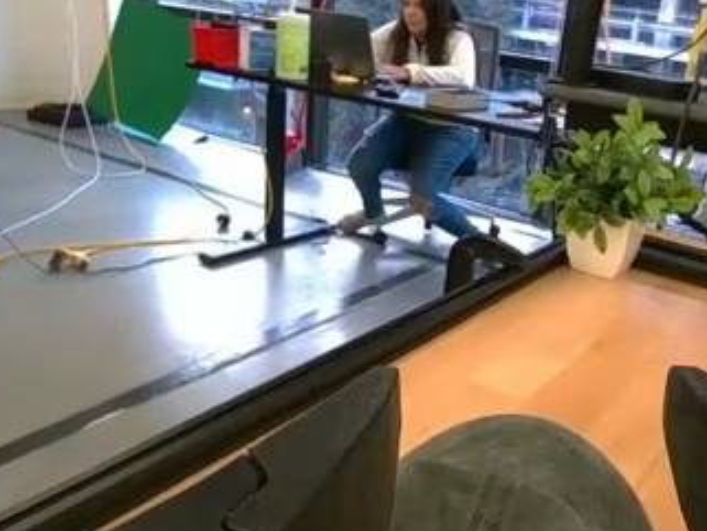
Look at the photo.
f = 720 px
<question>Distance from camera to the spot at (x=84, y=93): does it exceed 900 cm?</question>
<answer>No.</answer>
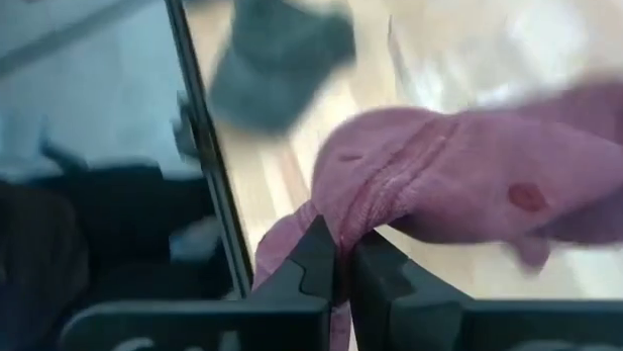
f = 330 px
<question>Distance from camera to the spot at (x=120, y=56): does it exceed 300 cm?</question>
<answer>No.</answer>
